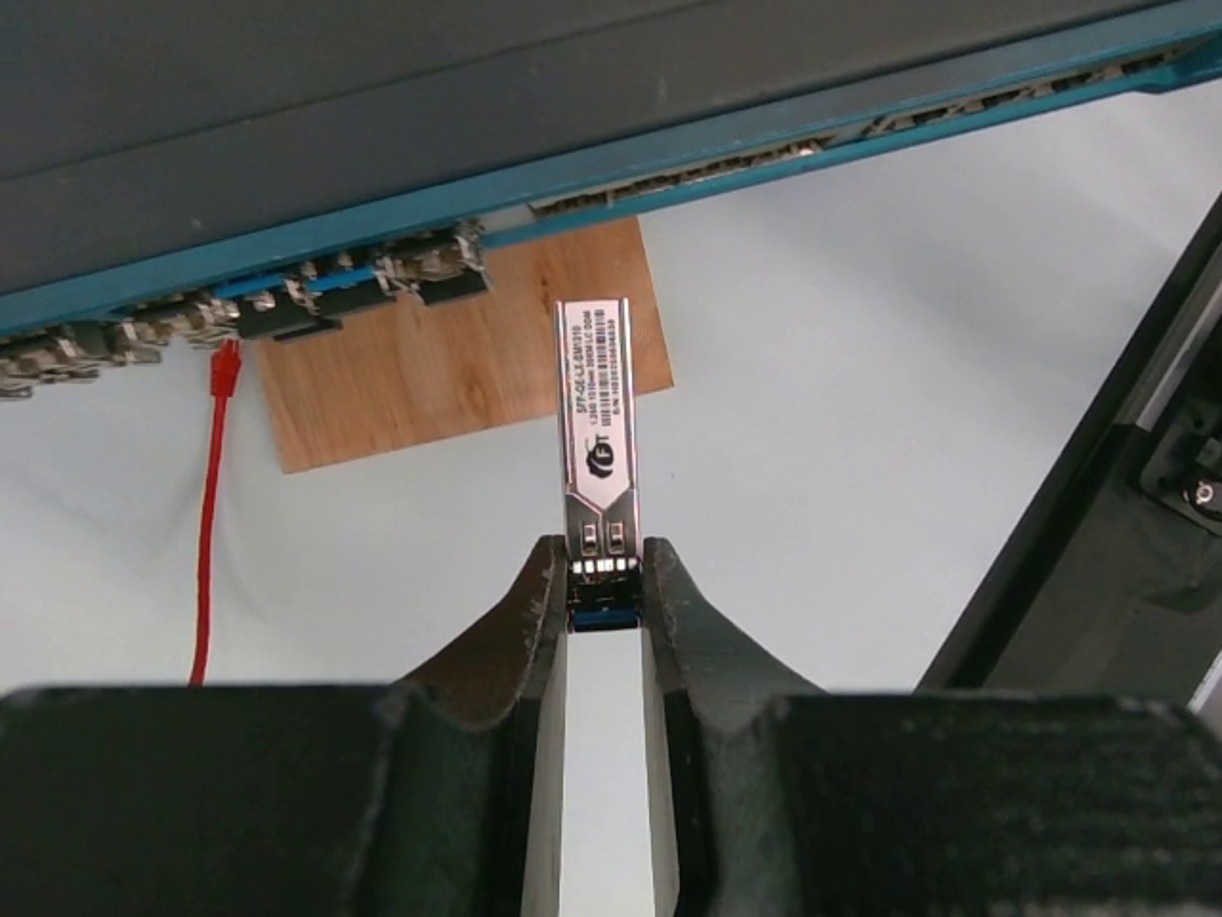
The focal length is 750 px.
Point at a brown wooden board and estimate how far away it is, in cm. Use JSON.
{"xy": [413, 373], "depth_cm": 40.4}
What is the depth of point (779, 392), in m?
0.425
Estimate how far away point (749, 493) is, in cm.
42.9
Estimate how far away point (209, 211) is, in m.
0.110
